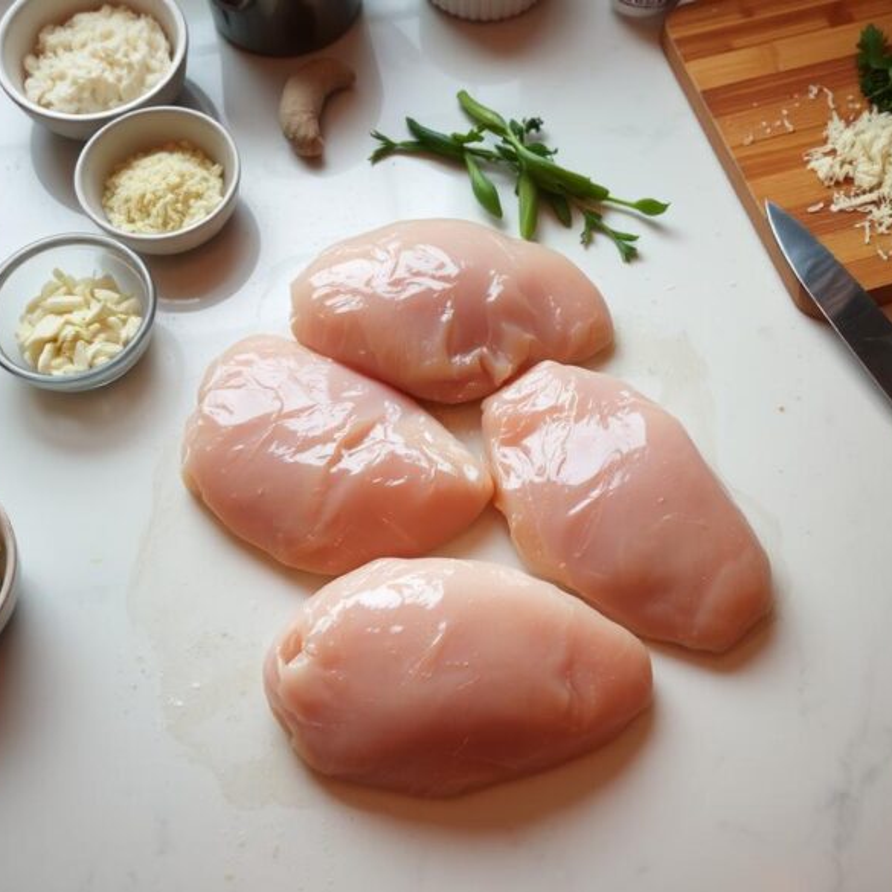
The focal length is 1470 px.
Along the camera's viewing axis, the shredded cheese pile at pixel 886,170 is 751 millimetres out.
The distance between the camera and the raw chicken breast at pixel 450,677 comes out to 619 millimetres.
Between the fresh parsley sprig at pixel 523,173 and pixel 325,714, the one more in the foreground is pixel 325,714.
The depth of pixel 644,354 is 732 millimetres.
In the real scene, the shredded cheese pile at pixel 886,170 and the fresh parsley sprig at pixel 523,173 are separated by 186 millimetres, point to point.
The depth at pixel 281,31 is 797 millimetres.
